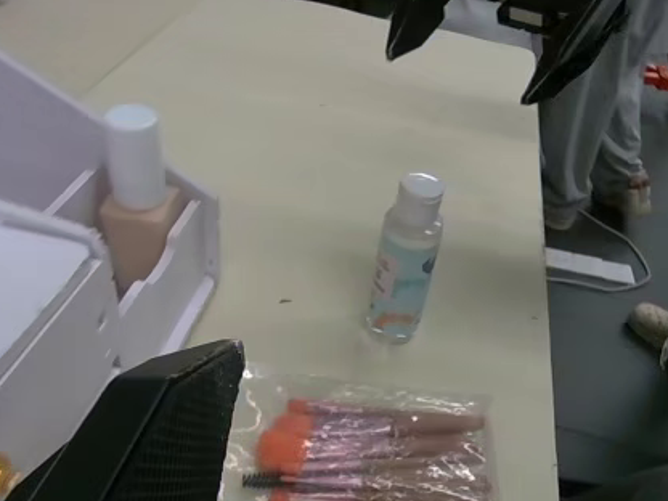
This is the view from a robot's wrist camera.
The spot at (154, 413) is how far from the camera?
about 2.8 inches

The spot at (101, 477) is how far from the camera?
about 2.4 inches

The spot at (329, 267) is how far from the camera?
about 16.2 inches

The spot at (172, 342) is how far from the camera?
about 13.1 inches

